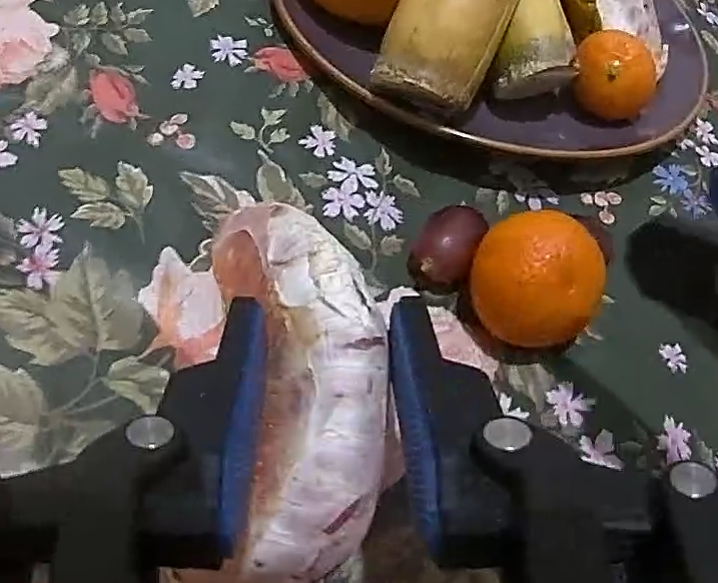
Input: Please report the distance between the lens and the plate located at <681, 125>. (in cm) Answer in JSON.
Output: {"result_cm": 20.3}
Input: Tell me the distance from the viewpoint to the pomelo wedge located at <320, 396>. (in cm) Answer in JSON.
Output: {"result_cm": 11.3}
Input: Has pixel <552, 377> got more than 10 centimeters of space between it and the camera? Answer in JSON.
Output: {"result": true}
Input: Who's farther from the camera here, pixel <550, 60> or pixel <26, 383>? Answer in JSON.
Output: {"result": "pixel <550, 60>"}
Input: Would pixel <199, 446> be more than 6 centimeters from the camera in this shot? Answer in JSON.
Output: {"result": true}
